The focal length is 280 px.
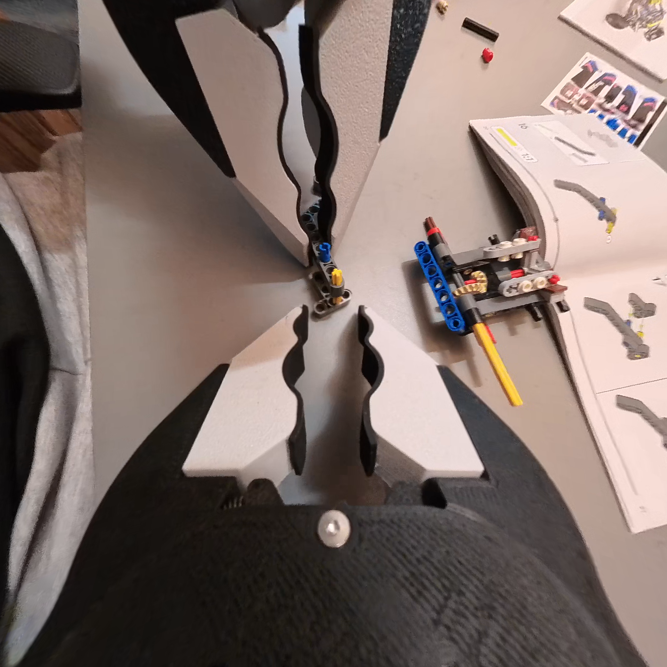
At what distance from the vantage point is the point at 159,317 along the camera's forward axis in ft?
0.490

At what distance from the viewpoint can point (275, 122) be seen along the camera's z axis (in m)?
0.097

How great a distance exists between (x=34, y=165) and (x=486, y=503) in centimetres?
103.1

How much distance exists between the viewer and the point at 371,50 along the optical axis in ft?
0.298

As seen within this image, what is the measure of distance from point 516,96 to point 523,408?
236mm

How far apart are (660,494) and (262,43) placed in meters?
0.261

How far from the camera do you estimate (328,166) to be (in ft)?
0.378

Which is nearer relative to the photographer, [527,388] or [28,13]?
[527,388]

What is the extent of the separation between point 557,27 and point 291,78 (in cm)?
24.2

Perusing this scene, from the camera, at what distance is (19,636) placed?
15.4cm

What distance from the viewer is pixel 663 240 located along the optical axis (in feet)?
0.575

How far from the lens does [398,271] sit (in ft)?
0.553

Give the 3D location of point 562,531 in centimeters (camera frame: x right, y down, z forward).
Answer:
(4.3, 3.7, 5.3)

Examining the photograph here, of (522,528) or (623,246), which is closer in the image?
(522,528)

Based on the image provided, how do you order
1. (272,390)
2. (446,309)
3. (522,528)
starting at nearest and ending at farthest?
1. (522,528)
2. (272,390)
3. (446,309)

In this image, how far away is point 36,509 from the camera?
0.158m

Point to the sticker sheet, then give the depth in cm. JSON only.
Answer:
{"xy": [606, 101], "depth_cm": 22.2}

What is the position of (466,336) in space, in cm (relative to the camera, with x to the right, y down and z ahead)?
(7.6, 0.2, 16.1)
